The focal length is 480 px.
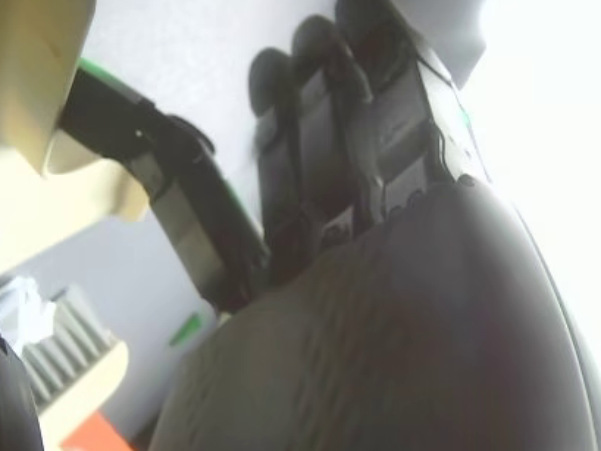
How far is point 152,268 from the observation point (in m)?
0.391

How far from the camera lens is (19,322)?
9.07 inches

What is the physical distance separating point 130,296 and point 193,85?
20.2cm

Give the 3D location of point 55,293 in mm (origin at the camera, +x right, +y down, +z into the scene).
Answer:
(-148, 41, 289)

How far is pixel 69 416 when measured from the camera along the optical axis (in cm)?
32.9

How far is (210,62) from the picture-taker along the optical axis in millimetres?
260

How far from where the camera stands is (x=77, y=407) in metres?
0.331

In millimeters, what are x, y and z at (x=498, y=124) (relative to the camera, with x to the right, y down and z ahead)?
(156, -80, 383)

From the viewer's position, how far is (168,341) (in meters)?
0.582

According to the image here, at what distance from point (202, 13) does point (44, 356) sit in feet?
0.744

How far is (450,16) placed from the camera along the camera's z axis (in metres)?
0.336

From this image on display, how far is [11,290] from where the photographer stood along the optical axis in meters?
0.228

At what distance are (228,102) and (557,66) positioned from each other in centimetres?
21.8

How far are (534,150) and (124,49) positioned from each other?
31.7 centimetres

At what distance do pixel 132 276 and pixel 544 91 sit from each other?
32.9 centimetres

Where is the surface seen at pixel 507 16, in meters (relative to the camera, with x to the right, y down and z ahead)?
(0.135, -0.137, 0.313)

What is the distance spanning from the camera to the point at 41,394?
30.8 centimetres
